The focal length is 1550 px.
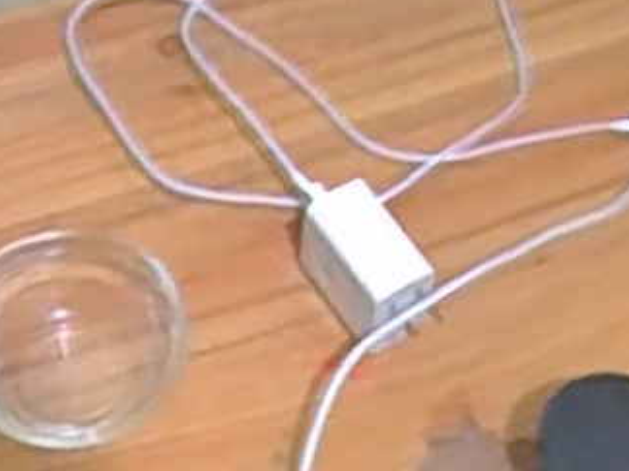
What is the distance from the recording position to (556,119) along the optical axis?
67.6cm

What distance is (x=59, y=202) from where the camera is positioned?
655mm

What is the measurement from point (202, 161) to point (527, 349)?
0.529ft

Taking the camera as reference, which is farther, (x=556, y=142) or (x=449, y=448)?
(x=556, y=142)

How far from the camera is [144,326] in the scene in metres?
0.62

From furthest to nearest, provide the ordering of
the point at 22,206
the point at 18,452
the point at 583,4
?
the point at 583,4, the point at 22,206, the point at 18,452

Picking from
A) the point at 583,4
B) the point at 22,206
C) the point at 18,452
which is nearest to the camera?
the point at 18,452

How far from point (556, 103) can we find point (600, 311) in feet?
0.34

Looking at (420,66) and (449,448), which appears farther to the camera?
(420,66)

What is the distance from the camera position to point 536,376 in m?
0.62

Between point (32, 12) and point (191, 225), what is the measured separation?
0.441ft

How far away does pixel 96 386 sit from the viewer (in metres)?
0.61

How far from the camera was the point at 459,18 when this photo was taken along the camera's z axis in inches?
28.20

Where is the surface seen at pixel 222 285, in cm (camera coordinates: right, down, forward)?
(-3.8, 2.1, 63.7)

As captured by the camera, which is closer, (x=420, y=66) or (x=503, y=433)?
(x=503, y=433)

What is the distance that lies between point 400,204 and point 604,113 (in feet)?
0.33

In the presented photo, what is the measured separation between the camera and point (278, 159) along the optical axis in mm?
675

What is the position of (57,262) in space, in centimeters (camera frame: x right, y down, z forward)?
(-10.2, 1.1, 61.8)

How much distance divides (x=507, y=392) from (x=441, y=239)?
7.6 centimetres

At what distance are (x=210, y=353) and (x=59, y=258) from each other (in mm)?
71

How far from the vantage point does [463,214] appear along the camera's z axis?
0.66 metres

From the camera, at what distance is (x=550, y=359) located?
0.62m

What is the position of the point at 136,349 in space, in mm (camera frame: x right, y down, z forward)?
(-70, 45, 614)
